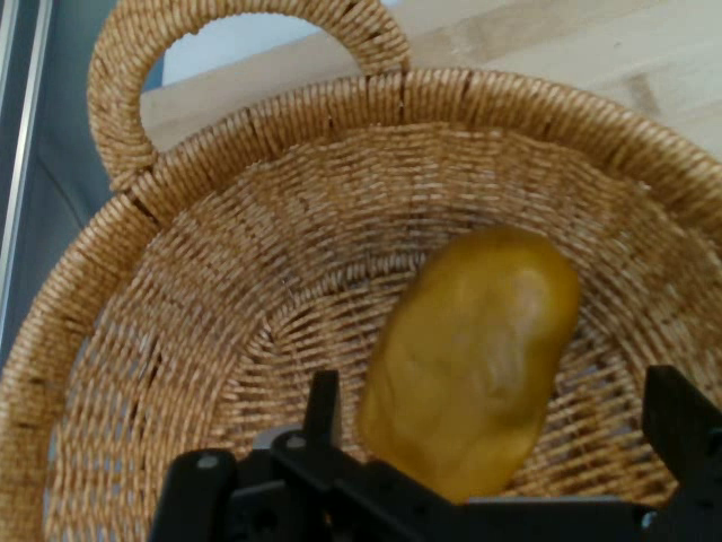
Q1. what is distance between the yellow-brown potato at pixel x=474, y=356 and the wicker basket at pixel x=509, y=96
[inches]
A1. 3.2 inches

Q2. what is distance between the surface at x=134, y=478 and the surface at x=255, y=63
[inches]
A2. 7.4 inches

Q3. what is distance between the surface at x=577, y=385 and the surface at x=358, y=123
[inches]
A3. 4.9 inches

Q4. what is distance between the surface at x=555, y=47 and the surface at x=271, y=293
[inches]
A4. 6.2 inches

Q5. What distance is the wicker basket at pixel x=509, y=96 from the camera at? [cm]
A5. 21.2 centimeters

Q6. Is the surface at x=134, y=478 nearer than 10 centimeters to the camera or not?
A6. no

